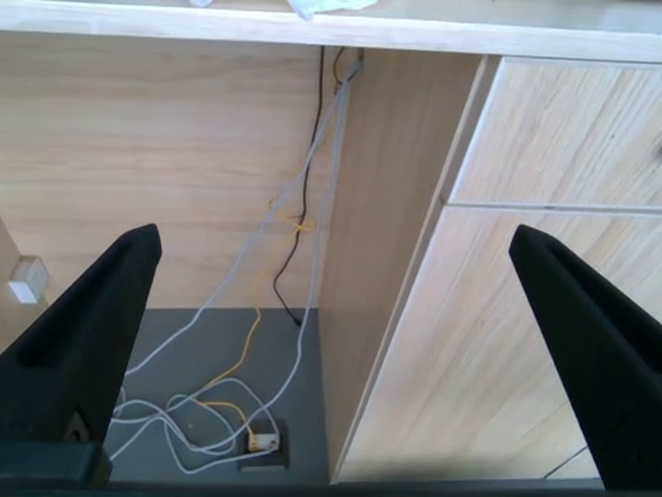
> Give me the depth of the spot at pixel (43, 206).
~97.9 centimeters
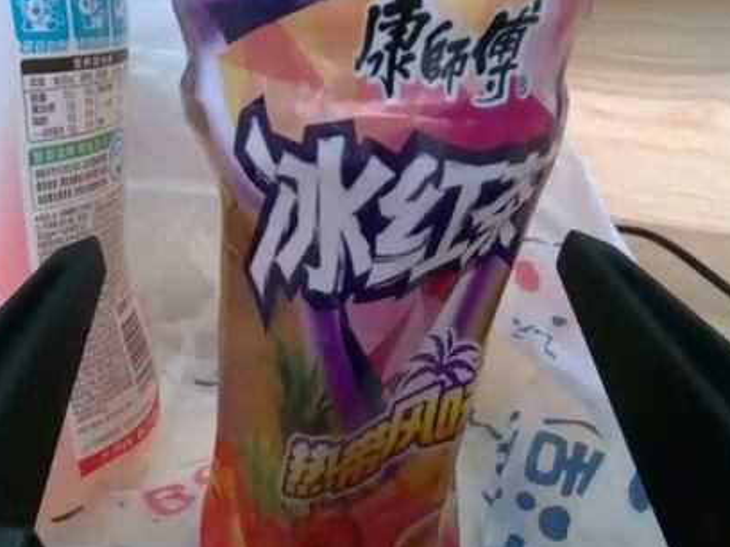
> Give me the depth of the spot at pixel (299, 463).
~10.9 centimeters
